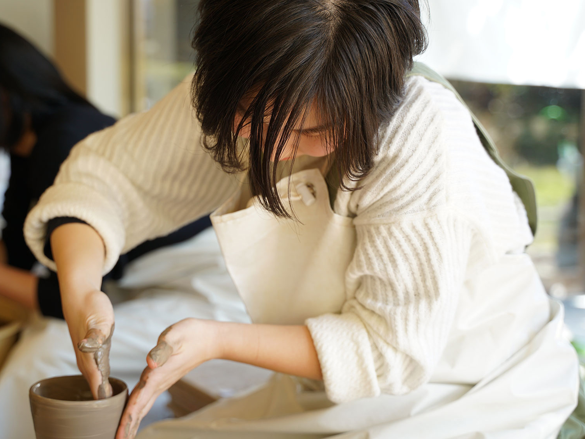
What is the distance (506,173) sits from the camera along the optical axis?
870 millimetres

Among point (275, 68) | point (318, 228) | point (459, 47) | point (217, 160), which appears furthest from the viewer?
point (459, 47)

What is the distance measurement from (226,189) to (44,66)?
2.45 feet

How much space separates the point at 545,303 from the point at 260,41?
0.63 meters

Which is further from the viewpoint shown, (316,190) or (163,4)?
(163,4)

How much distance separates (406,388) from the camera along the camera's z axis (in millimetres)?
789

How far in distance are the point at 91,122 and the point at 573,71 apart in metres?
1.11

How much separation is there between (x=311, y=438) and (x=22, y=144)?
44.7 inches

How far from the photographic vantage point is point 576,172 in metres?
1.39

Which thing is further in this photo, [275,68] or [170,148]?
[170,148]

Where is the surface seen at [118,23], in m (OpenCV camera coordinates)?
(-0.81, -0.91, 2.62)

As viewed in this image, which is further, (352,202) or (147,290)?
(147,290)

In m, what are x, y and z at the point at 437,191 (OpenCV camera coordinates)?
(0.18, -0.03, 0.71)

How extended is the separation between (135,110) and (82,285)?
6.92 ft

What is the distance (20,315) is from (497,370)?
1.13 metres

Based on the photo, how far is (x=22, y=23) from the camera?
303 centimetres

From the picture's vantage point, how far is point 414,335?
0.74m

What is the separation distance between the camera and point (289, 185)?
750mm

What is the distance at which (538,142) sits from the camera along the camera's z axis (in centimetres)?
147

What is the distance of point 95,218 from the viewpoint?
0.86 meters

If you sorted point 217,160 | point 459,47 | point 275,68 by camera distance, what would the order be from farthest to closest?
point 459,47
point 217,160
point 275,68

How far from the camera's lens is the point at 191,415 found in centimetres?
106

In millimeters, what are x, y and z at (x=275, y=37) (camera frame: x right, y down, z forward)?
(-17, -185, 580)
